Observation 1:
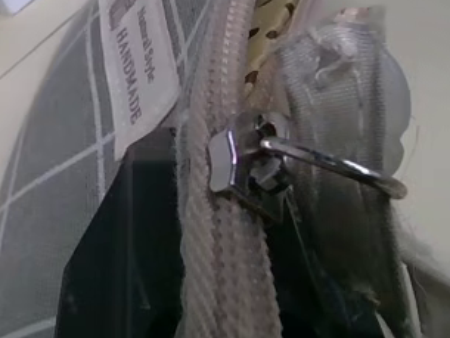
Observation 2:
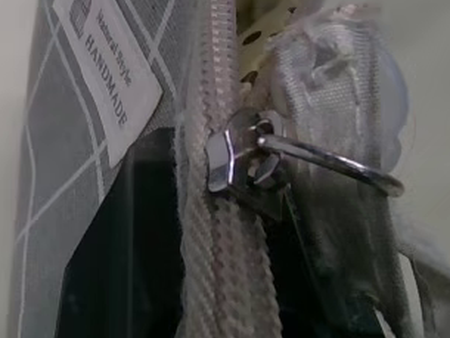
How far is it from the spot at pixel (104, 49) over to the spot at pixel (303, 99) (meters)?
Roughly 0.07 meters.
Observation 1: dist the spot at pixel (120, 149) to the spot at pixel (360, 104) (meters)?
Roughly 0.06 meters.
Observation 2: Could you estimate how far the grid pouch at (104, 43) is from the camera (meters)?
Roughly 0.12 meters.
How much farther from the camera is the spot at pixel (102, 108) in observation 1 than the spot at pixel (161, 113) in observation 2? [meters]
0.03 meters.
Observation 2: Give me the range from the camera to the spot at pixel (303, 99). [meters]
Roughly 0.07 meters.
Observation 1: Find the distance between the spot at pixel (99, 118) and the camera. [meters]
Roughly 0.13 meters.
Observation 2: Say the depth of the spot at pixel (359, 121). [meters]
Roughly 0.06 meters.
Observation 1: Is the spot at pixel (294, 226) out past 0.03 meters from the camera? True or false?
True.
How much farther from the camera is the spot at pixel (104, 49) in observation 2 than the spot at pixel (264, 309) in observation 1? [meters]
0.06 meters.
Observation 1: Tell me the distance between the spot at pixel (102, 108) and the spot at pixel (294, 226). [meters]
Roughly 0.07 meters.
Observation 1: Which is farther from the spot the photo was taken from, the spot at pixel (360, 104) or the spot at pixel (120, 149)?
The spot at pixel (120, 149).
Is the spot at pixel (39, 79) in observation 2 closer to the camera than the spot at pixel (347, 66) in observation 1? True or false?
False.
